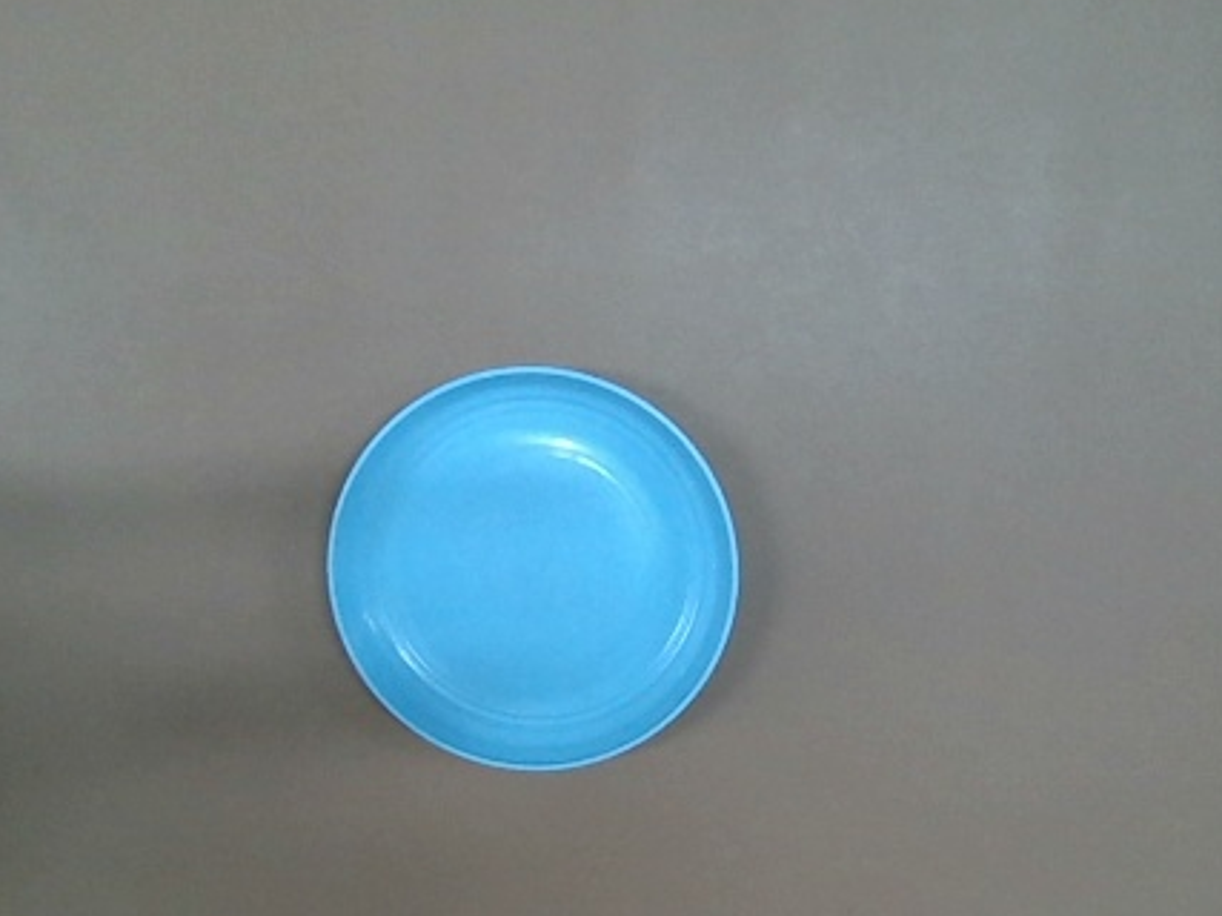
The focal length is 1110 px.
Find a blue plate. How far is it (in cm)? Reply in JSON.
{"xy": [533, 565], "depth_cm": 55.1}
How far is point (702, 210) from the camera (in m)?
0.519
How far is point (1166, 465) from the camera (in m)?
0.540
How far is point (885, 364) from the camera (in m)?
0.533
